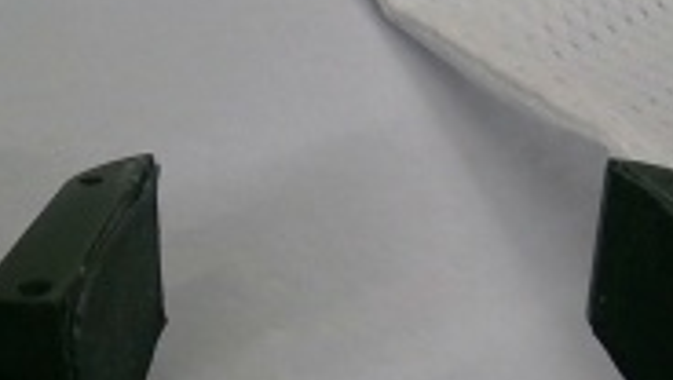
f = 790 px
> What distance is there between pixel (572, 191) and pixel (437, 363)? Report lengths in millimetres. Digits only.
52
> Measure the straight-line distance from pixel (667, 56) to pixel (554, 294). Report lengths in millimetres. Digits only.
76
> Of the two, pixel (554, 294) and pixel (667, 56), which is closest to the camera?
pixel (554, 294)
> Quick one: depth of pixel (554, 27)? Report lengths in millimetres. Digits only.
186
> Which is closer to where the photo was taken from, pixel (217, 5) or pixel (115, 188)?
pixel (115, 188)
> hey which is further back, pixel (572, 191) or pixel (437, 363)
pixel (572, 191)
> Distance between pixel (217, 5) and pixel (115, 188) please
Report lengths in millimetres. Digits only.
75
